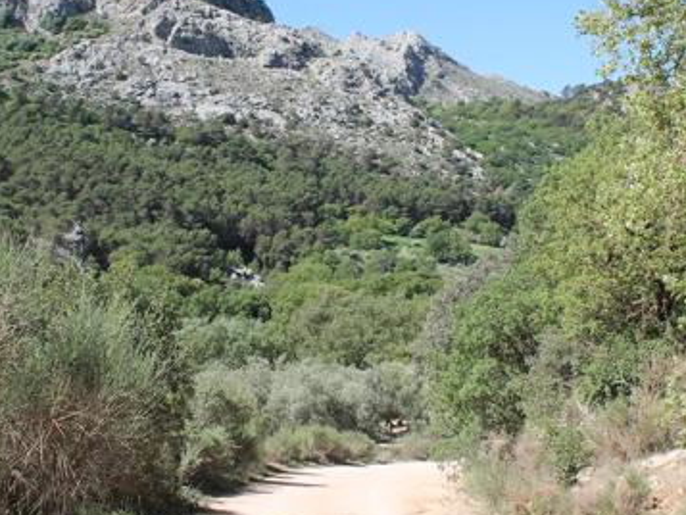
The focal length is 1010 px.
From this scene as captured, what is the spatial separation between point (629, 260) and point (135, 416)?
11120 millimetres

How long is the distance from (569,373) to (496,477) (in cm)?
342

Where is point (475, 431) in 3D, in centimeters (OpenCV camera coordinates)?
(315, 414, 2411)

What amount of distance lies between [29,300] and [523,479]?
1122 cm

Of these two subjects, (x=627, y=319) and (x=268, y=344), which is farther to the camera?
(x=268, y=344)

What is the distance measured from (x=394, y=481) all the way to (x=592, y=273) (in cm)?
1350

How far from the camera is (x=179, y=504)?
21.2m

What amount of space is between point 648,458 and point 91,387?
1015 cm

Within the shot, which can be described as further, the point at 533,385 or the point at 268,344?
the point at 268,344

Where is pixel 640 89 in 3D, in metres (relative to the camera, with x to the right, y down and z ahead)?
(2.86, -1.62, 9.82)

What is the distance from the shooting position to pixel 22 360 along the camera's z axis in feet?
40.5

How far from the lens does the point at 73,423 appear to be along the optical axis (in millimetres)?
12889

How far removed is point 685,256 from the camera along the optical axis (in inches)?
777

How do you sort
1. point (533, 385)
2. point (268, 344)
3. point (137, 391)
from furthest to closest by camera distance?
point (268, 344)
point (533, 385)
point (137, 391)

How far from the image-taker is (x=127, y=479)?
17352 mm

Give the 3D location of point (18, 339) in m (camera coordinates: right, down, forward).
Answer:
(-3.94, 0.99, 12.05)

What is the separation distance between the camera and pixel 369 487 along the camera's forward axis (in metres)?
30.2

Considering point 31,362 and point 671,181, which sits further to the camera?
point 31,362

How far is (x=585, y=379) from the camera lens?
21267mm

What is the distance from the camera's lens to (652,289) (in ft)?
71.7

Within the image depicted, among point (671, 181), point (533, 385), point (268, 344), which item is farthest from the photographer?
point (268, 344)

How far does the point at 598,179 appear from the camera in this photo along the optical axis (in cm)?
2267

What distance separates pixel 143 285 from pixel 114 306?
4.04 meters
